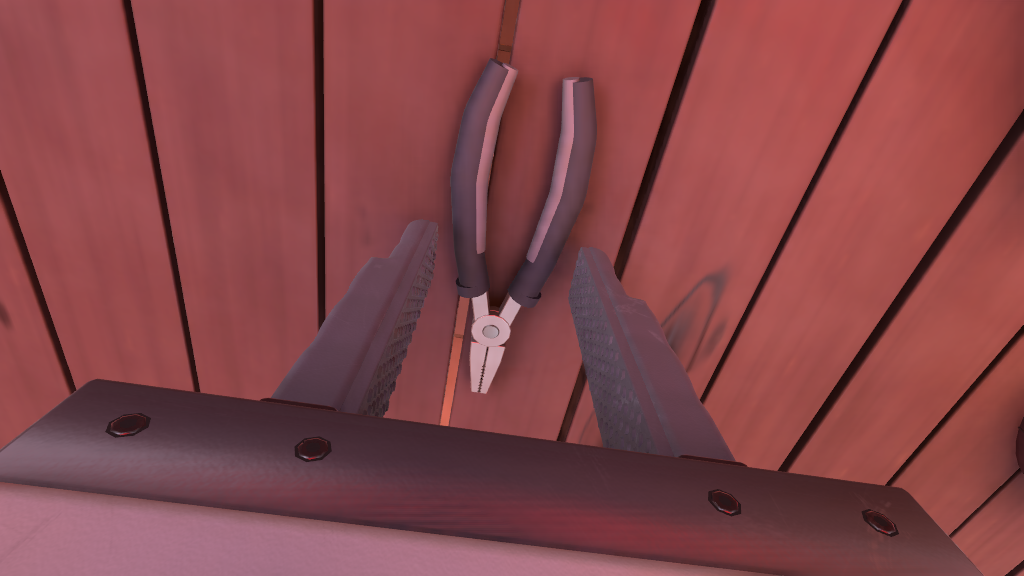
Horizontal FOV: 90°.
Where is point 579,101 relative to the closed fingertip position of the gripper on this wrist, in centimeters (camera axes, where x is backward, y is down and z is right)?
(2.3, -5.7, 2.7)

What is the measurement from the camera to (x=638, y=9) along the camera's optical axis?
0.181m

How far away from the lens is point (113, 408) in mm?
70

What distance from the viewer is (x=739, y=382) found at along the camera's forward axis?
0.269m

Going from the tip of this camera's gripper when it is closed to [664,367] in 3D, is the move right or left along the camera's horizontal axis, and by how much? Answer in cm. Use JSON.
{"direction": "right", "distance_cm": 4.1}

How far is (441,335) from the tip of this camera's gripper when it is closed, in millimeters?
67

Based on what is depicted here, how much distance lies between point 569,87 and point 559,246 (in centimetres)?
6.3

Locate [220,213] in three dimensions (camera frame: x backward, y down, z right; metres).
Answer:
(-0.224, -0.033, -0.127)

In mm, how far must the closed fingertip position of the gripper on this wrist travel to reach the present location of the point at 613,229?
52

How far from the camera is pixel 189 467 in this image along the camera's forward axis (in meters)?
0.063

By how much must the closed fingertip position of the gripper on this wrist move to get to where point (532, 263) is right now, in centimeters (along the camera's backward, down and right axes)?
(-1.3, 0.0, 1.1)

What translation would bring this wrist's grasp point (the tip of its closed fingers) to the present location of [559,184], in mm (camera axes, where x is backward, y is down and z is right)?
(7, -30, 21)

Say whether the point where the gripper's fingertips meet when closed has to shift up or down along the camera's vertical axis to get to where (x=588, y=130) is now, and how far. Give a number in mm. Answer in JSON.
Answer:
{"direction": "up", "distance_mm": 48}

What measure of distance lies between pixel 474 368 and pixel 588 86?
5.51 inches

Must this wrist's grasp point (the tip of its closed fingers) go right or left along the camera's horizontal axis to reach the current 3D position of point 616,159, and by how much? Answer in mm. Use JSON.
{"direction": "right", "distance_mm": 45}

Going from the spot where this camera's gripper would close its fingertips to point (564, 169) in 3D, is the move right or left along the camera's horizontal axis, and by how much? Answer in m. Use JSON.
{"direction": "right", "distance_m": 0.023}

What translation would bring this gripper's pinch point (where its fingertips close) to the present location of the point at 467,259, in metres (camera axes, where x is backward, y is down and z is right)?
(-0.010, -0.002, -0.016)

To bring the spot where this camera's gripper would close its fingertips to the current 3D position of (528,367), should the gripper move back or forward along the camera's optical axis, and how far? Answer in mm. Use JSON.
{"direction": "forward", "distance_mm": 58}

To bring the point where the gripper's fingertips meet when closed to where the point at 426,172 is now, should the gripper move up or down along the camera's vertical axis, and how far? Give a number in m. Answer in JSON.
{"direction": "up", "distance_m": 0.037}
